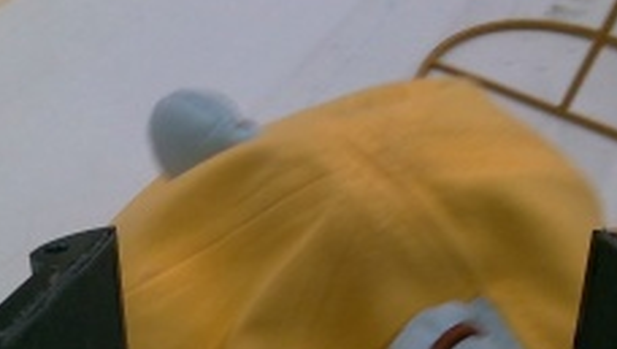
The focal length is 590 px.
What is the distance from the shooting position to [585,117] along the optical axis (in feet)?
1.037

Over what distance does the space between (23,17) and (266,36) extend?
14.7cm

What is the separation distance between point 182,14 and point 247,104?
0.292 ft

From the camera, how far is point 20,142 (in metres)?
0.291

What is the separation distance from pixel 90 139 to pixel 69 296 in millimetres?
233

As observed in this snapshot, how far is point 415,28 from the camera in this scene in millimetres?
366

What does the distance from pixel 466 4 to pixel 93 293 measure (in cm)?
35.0

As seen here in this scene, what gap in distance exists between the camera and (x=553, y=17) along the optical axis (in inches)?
14.94

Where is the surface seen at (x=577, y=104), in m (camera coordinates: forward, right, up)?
(0.327, 0.146, 0.037)

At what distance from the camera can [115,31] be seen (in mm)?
352

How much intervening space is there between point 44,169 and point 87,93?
2.15 inches

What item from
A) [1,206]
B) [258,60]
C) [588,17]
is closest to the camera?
[1,206]

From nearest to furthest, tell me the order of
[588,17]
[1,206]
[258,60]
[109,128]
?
[1,206] → [109,128] → [258,60] → [588,17]

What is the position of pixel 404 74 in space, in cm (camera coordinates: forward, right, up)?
(33.8, 5.3, 5.5)

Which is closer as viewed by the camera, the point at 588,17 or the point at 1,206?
the point at 1,206

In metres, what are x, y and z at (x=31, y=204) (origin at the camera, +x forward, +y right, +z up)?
(0.266, -0.128, -0.014)

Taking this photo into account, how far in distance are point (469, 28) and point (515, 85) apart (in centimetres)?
4.9

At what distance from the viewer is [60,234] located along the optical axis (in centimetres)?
25.6

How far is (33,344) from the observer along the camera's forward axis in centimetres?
6.7

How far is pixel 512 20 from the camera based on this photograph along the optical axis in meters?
0.369

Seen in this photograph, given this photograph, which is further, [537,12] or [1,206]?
[537,12]

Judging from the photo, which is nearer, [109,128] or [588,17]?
[109,128]

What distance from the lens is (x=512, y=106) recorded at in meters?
0.323
